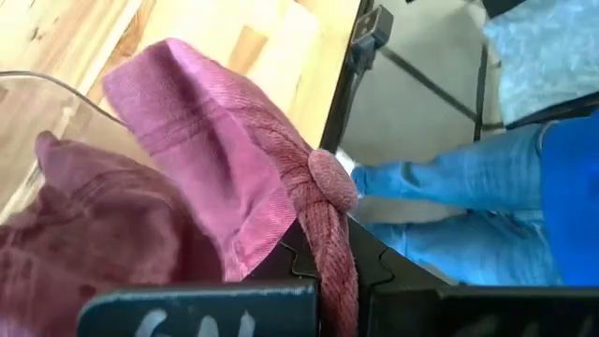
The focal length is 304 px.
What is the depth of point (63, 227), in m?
0.20
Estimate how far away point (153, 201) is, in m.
0.21
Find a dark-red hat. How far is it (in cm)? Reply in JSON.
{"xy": [215, 141], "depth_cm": 13.4}
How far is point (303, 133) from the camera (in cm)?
35.4
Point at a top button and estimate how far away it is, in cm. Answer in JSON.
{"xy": [334, 178], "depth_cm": 9.1}
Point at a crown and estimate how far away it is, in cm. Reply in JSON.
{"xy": [334, 245], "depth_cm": 7.3}
